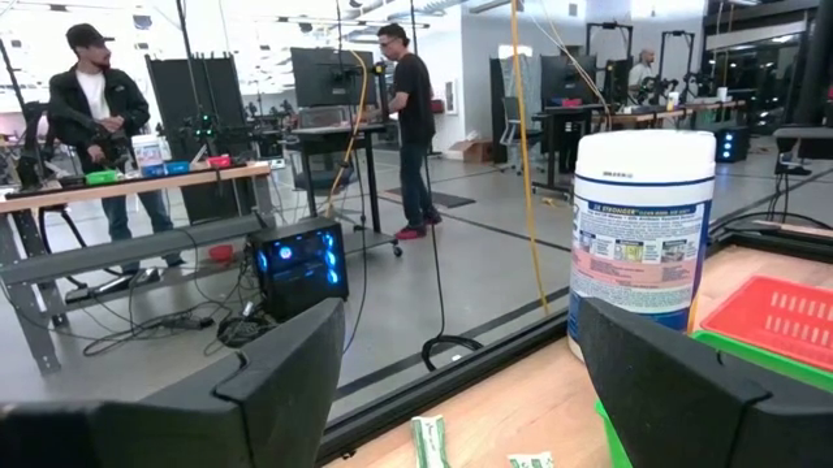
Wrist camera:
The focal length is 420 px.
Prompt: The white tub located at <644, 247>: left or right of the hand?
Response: right

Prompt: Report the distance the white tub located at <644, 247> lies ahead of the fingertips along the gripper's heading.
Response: 20.0 centimeters

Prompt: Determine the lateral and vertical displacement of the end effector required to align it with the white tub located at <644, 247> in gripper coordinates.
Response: 15.9 centimeters to the right / 6.0 centimeters down

